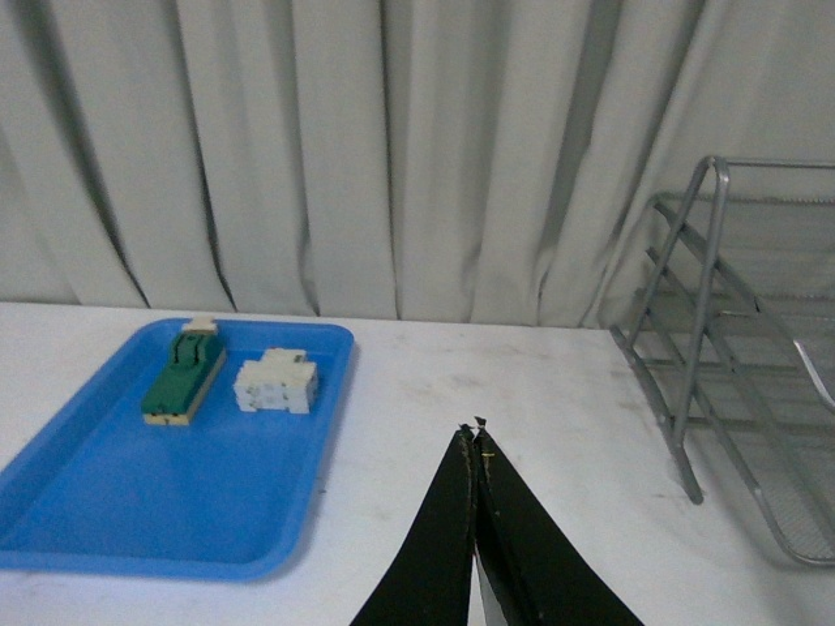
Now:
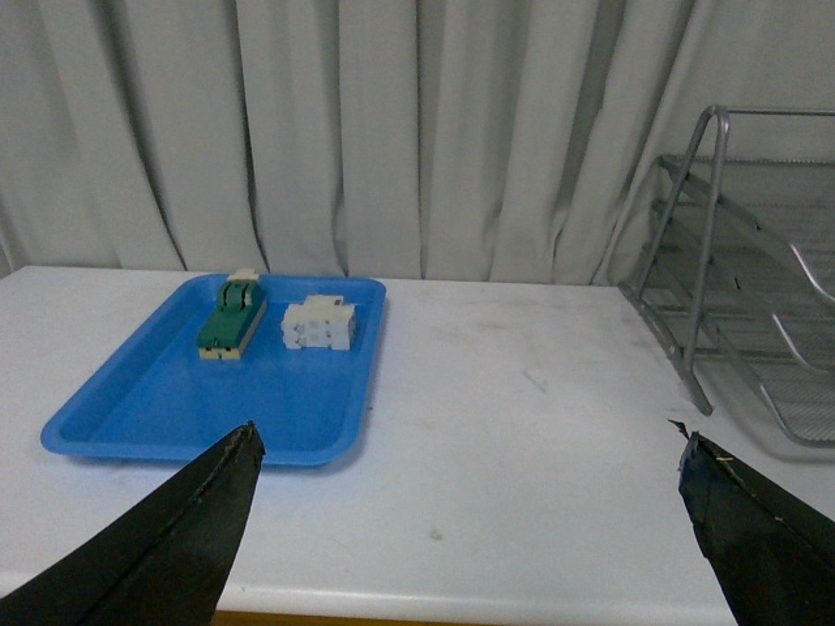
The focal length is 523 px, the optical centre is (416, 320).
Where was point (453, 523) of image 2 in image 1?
out of view
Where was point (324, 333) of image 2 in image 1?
[280, 395]
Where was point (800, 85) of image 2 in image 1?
[814, 122]
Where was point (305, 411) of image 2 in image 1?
[251, 495]
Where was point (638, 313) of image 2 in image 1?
[629, 365]
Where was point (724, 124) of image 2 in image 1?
[723, 178]
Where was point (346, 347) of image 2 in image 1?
[304, 411]
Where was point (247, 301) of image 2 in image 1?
[200, 357]
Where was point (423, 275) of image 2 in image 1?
[399, 316]
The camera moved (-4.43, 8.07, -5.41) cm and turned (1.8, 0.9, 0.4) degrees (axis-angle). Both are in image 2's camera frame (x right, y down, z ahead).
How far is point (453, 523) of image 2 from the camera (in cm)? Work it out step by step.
In image 1: out of view, so can't triangulate
Depth by eye ≈ 39.3 cm
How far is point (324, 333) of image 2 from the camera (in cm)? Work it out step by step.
In image 1: (280, 395)
Lens distortion: small
Without the rotation = (280, 395) rotated by (-1.8, -0.9, -0.4) degrees = (271, 413)
Parallax in y = 413 − 333 = 80 px
Pixels from centre = 413 − 320 = 93 px
Depth = (focal length × move down − pixels from centre × move ahead) ÷ parallax = (523 × 8.07 − 93 × (-5.41)) ÷ 80 = (4220.61 − (-503.13)) ÷ 80 = 4723.74 ÷ 80 = 59.0 cm
